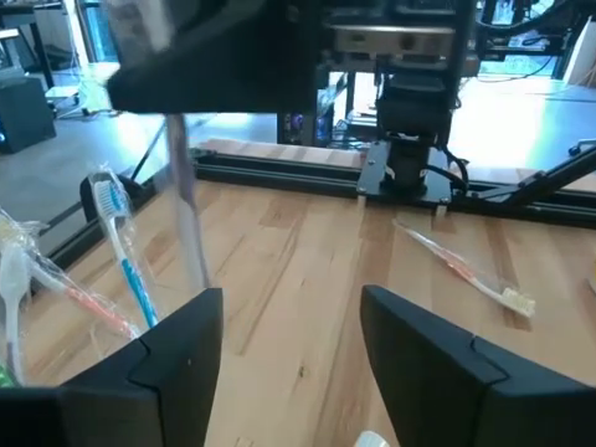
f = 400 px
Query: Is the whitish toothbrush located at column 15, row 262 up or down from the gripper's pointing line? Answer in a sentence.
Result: In the end effector's frame, the vertical direction toward the whitish toothbrush located at column 15, row 262 is down.
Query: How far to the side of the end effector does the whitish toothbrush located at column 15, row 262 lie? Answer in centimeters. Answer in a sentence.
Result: The lateral offset of the whitish toothbrush located at column 15, row 262 from the gripper fingertips is 14.6 cm to the left.
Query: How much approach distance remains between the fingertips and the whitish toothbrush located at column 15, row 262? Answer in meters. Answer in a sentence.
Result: Along where the gripper points, the separation between its tips and the whitish toothbrush located at column 15, row 262 is 0.104 m.
